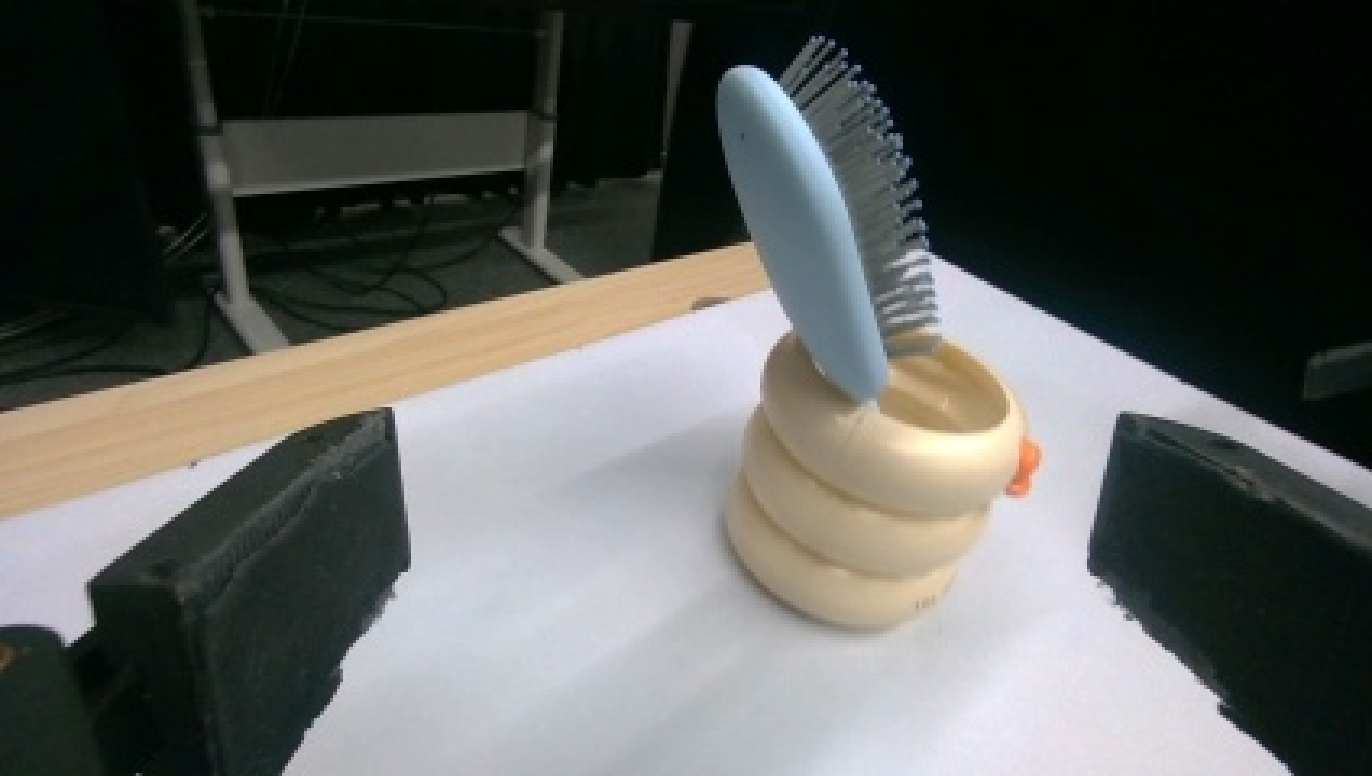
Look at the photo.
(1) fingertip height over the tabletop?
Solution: 6.3 in
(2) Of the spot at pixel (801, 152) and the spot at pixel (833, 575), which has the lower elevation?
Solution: the spot at pixel (833, 575)
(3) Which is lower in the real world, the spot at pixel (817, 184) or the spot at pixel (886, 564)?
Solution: the spot at pixel (886, 564)
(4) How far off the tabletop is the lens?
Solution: 9.0 in
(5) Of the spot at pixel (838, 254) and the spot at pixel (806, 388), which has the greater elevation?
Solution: the spot at pixel (838, 254)
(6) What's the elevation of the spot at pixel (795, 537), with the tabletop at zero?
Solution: 1.5 in
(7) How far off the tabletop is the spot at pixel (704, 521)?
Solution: 0.0 in
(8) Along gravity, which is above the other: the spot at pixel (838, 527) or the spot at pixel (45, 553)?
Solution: the spot at pixel (838, 527)
